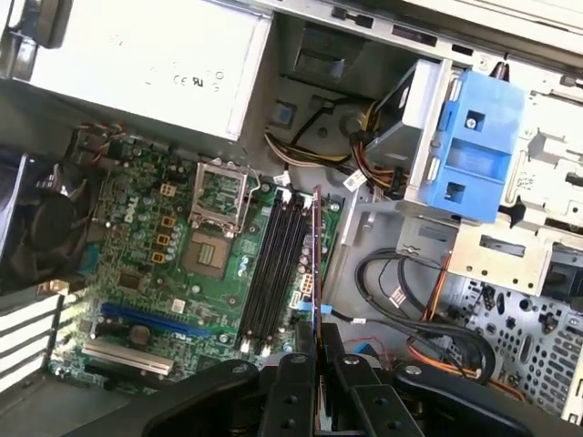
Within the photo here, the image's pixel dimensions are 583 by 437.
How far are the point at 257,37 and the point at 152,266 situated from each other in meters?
0.24

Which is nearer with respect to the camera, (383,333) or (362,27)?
(362,27)

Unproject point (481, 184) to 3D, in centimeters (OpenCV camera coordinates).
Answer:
(11.0, -2.2, 20.8)

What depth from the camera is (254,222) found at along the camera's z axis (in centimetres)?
36.0

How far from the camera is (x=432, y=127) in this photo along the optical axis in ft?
0.69

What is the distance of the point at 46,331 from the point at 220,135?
28.8 centimetres

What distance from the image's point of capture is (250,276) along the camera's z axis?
0.36 meters

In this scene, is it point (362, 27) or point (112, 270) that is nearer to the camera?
point (362, 27)

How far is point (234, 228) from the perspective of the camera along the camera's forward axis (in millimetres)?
355

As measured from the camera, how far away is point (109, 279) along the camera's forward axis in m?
0.36

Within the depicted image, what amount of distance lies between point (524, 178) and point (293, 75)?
0.23 meters

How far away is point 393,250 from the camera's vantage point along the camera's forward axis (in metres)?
0.37

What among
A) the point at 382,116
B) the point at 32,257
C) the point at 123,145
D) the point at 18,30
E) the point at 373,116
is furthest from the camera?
the point at 123,145

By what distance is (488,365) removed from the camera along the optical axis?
0.958 ft

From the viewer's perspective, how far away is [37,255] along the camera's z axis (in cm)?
25.1

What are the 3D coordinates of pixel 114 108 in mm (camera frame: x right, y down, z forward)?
(-108, -69, 217)

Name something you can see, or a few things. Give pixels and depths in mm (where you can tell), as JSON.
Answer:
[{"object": "square silver processor socket", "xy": [217, 193], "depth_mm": 358}, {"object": "stick", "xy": [316, 259]}, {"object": "bright blue plastic drive bracket", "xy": [474, 140], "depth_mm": 207}]

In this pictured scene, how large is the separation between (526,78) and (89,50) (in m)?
0.26
